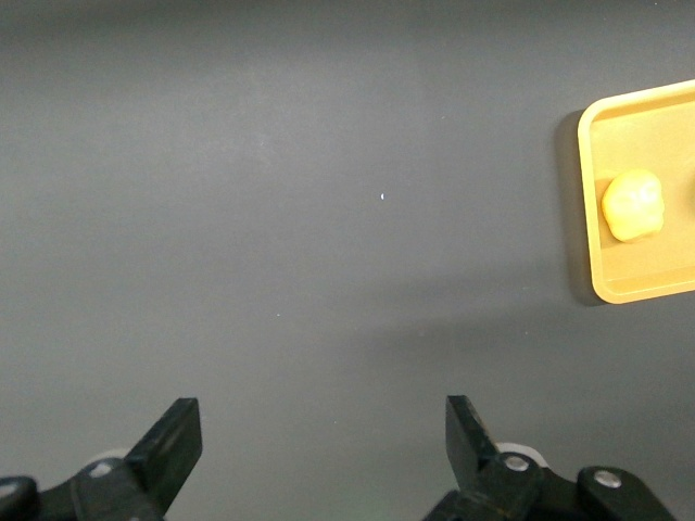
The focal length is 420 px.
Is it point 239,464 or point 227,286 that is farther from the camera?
point 239,464

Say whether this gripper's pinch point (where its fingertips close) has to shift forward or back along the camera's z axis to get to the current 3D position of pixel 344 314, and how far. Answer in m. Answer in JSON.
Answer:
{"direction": "forward", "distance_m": 0.408}

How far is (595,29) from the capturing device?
51.6cm

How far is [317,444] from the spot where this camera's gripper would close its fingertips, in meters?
0.478

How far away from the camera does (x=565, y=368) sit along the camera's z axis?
0.580 m

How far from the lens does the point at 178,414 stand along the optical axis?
0.136 m

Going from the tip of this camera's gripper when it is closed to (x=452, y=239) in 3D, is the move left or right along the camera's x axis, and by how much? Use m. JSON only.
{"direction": "right", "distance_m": 0.144}

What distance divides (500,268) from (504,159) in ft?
0.469

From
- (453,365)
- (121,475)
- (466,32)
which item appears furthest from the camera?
(453,365)

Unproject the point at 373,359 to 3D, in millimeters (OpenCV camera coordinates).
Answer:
(30, 131, 581)

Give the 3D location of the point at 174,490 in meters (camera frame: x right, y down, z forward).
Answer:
(-0.054, 0.069, 0.129)

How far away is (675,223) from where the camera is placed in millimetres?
549

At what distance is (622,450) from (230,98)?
72.5cm

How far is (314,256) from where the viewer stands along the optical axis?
56.1 cm

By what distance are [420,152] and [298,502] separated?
52.6 centimetres

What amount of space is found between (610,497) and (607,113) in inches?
21.67

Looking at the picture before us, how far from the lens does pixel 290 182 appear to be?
21.52 inches

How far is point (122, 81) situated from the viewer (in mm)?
529

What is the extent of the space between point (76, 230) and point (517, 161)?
588 millimetres

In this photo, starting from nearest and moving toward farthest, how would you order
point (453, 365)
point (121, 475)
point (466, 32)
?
point (121, 475), point (466, 32), point (453, 365)

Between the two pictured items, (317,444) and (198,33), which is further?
(317,444)

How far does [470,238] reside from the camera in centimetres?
55.6

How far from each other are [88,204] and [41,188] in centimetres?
6.4

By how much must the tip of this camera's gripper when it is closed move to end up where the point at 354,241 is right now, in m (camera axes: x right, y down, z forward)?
(0.015, -0.094, 0.393)

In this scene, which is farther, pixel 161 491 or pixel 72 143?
pixel 72 143

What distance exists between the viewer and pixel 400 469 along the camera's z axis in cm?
60.4

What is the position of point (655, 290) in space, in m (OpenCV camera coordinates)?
(0.398, 0.033, 0.545)
